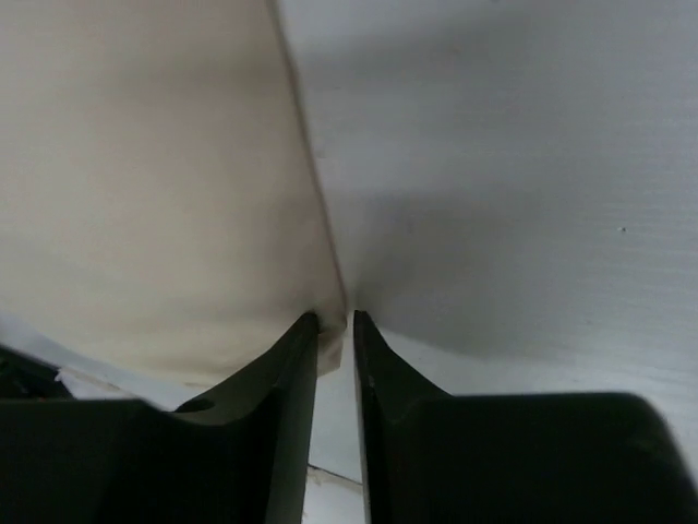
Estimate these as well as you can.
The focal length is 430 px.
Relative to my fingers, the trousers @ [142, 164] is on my left.
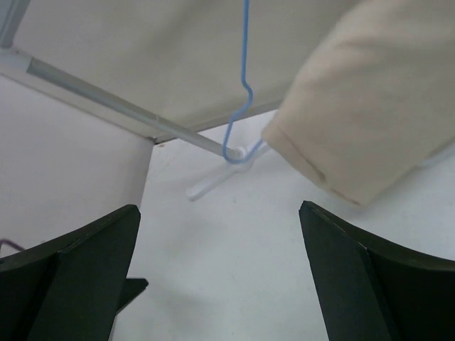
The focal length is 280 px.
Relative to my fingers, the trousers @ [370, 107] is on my right.
